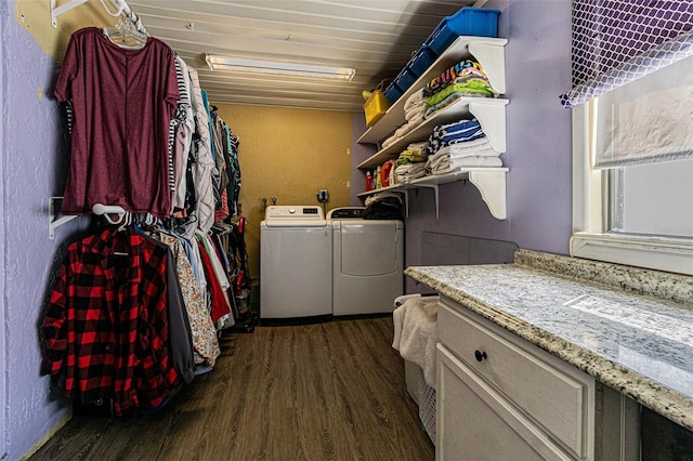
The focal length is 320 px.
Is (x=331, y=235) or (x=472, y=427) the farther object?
(x=331, y=235)

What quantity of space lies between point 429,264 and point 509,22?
5.40 ft

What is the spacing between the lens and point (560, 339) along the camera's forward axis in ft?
2.08

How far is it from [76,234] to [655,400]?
2191 millimetres

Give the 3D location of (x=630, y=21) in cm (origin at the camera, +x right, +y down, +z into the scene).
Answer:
(80, -59, 90)

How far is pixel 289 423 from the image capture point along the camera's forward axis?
163cm

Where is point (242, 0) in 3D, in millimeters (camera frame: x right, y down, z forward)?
(-602, -1326, 1852)

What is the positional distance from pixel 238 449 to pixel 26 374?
3.09 ft

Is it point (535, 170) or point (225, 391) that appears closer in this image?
point (535, 170)

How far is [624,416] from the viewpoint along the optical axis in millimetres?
585

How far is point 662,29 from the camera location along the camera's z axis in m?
0.82

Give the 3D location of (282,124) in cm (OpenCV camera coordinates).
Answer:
(-74, -122, 370)

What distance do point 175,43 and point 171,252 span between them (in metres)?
1.70

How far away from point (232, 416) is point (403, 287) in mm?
2048

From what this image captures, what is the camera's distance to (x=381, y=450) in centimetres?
144

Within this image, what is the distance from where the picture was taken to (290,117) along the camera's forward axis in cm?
372

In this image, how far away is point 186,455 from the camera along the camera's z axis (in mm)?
1415

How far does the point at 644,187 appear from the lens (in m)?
1.04

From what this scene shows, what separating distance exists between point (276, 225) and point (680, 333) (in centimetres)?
276

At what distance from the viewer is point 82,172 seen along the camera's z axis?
142cm

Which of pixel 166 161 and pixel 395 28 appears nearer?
pixel 166 161

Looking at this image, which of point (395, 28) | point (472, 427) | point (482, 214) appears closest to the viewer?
point (472, 427)

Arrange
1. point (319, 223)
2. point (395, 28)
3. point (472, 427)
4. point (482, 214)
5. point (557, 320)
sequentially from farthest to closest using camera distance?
point (319, 223)
point (395, 28)
point (482, 214)
point (472, 427)
point (557, 320)
